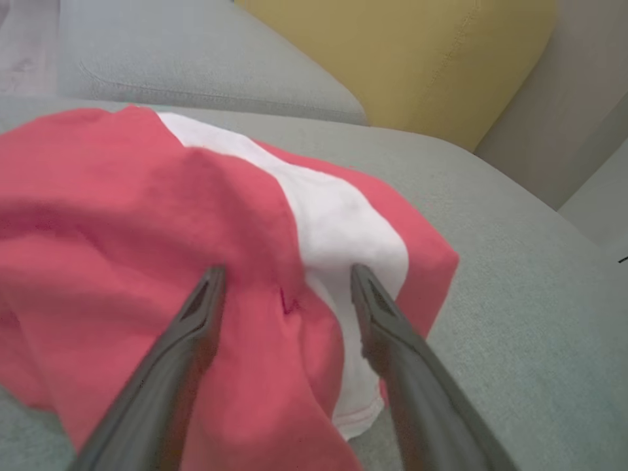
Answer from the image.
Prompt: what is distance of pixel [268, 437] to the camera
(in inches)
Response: 2.9

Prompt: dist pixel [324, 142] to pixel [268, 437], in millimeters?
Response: 318

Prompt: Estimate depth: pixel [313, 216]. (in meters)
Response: 0.101

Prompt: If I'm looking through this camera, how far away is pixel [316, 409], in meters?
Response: 0.081

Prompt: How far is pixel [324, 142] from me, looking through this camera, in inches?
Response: 13.9

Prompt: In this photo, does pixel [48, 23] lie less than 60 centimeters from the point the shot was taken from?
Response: No.

